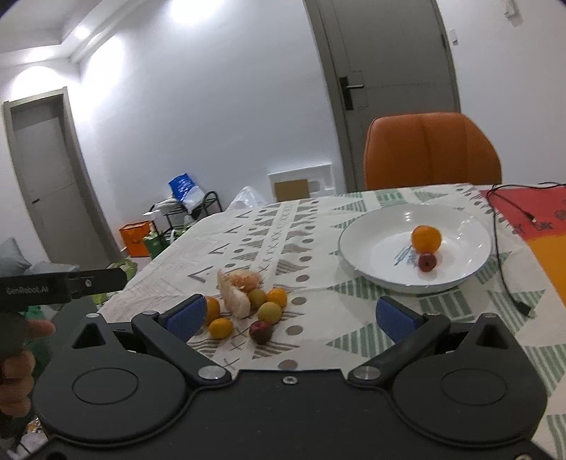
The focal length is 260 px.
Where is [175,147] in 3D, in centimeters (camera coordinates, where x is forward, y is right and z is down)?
(195.8, -94.5, -71.4)

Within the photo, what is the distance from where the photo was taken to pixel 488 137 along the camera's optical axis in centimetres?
109.1

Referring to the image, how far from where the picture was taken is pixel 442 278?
0.277 m

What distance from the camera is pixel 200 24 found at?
1.437 m

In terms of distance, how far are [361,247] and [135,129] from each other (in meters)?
2.380

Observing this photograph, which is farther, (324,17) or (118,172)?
(118,172)

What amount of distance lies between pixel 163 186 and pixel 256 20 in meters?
1.592

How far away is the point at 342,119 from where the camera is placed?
1611 millimetres

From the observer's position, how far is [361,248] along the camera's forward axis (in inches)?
14.13

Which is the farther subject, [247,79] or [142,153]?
[142,153]

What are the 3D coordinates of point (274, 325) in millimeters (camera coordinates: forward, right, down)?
(288, -18, 104)

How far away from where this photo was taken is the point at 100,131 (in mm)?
2026

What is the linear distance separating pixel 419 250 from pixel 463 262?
0.065m

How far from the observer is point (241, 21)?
139.7 centimetres

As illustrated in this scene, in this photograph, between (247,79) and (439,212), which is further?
(247,79)

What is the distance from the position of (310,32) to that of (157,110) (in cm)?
135.3

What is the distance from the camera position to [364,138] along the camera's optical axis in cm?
163.3
